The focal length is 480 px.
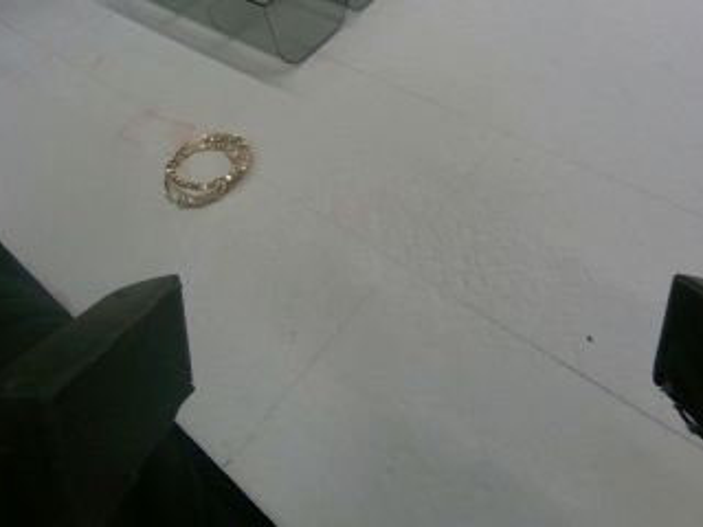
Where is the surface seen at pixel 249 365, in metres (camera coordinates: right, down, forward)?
(-0.042, 0.043, 0.202)

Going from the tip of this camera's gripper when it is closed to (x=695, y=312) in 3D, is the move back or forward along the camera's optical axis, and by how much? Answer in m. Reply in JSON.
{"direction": "back", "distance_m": 0.034}

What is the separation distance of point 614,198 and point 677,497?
12.3 centimetres

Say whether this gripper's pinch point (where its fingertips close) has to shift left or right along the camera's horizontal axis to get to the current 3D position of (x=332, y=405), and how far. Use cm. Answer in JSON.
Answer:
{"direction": "left", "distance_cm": 2.2}

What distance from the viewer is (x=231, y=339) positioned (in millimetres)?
210

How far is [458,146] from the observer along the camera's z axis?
0.241m

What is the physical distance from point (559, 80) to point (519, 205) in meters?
0.088

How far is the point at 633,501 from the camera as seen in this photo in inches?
6.01

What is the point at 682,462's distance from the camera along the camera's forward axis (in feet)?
0.510

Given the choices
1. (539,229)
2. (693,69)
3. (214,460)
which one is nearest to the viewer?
(214,460)

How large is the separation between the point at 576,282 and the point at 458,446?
8.4 centimetres

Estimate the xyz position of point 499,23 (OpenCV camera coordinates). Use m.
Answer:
(0.090, -0.147, 0.284)

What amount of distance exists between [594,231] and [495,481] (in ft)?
0.373

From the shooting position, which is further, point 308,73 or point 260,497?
point 308,73

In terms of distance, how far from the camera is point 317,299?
0.693 ft

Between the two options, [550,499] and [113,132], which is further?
[113,132]

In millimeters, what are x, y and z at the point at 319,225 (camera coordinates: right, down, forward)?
(-15, -19, 231)

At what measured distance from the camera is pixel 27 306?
214mm

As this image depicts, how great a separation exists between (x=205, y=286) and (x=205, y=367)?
40mm

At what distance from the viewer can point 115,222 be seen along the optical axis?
25.6cm

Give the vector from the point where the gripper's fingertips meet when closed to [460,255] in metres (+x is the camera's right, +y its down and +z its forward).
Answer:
(0.033, -0.010, 0.098)

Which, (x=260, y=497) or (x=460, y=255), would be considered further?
(x=460, y=255)

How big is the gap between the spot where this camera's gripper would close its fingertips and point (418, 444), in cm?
8.7

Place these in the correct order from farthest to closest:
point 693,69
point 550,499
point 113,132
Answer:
1. point 113,132
2. point 693,69
3. point 550,499

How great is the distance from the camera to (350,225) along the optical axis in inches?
8.98

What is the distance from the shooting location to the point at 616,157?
0.726 feet

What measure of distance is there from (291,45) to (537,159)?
0.171 m
